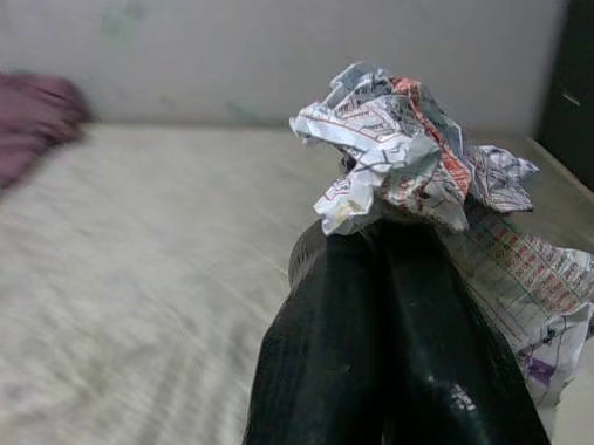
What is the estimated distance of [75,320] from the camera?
2.208 feet

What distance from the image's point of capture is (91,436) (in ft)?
1.72

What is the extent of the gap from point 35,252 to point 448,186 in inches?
34.07

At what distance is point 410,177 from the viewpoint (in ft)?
0.24

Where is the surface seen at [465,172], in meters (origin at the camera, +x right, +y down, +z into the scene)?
(0.029, -0.008, 0.078)

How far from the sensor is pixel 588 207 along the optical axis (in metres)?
0.91

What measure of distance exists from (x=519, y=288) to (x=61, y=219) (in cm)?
92.7

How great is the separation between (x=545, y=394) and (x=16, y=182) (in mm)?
1106

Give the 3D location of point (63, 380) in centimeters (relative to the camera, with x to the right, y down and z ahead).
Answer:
(-27.5, 18.7, 58.9)

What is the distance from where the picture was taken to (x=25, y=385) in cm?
58.4

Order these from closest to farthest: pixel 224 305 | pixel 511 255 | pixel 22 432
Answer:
1. pixel 511 255
2. pixel 22 432
3. pixel 224 305

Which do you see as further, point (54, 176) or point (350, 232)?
point (54, 176)

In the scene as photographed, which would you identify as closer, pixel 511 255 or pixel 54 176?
pixel 511 255

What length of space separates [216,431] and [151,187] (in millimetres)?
582

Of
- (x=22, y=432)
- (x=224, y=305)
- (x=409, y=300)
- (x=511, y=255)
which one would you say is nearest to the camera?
(x=409, y=300)

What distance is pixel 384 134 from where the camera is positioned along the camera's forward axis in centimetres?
7.9

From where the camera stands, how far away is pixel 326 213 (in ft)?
0.24

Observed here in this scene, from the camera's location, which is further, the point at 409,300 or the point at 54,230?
the point at 54,230

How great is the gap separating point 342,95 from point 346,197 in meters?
0.03

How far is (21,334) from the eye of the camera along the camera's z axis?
0.65 metres

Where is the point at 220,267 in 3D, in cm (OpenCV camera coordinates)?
(-12.0, 7.2, 76.5)

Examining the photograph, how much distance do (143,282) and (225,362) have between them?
0.21 m

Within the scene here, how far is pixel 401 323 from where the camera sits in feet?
0.21
